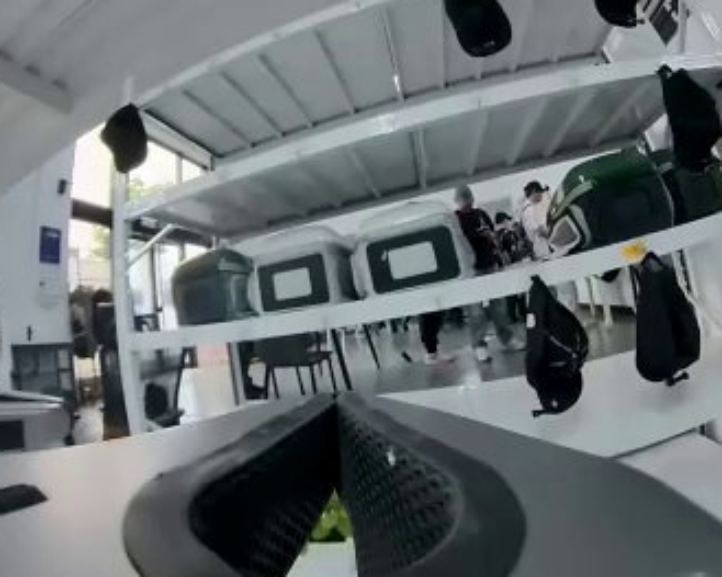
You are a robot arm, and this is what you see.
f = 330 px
The spot at pixel (187,275) — depth?
A: 2.153 metres B: 1.044 metres
-> B
Which one is closer up, the spot at pixel (598,3) or the spot at pixel (341,31)?
A: the spot at pixel (341,31) B: the spot at pixel (598,3)
-> B
Depth estimate for the spot at pixel (106,314), please.
A: 3.469 metres B: 1.925 metres C: 1.068 metres
-> A
Using depth, how far is the spot at pixel (187,275) from the spot at pixel (626,325)?
A: 3.865 metres B: 9.555 metres C: 6.077 metres D: 15.024 metres
-> A
What's the distance from my viewpoint to the spot at pixel (137,281)?
A: 1.563 metres B: 2.758 metres C: 4.867 metres
-> C
For this image, is the camera closer to the spot at pixel (626,325) or not, when compared with the spot at pixel (505,112)?
A: Yes B: No
-> B
If I drew a straight line from the spot at pixel (106,314) to the spot at pixel (137,281), how long would it be?
A: 1.585 metres B: 0.867 metres
-> A
